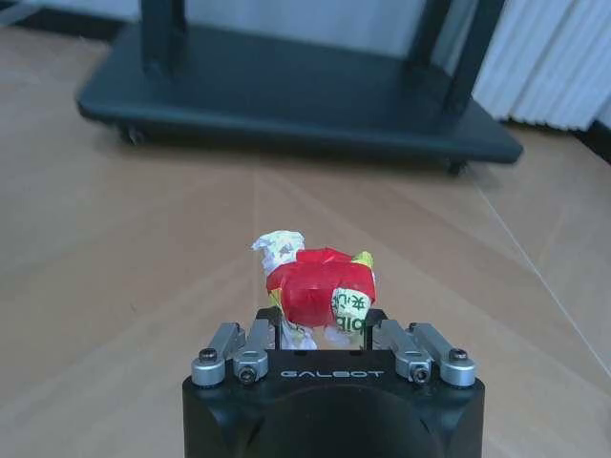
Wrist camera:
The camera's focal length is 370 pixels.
How far does the camera sit from the spot at [444, 103]? Use a full sentence.
Answer:
The spot at [444, 103] has a depth from the camera of 685 mm.
How far away from the viewer does the parquet floor at [115, 248] sit? Use a full sentence.
Answer:
The camera sees the parquet floor at [115, 248] at a depth of 416 mm.
Depth check: is the spot at [127, 153] in front of the spot at [438, 320] from the camera's point of view?
Answer:
no
Give the depth of the spot at [274, 79] relative to the camera. Use a full sentence.
Answer:
The spot at [274, 79] has a depth from the camera of 643 mm.
Now find how far the parquet floor at [115, 248] is from the spot at [274, 79]. Use a full sentence.
Answer:
The segment joining the spot at [274, 79] and the parquet floor at [115, 248] has a length of 397 mm.
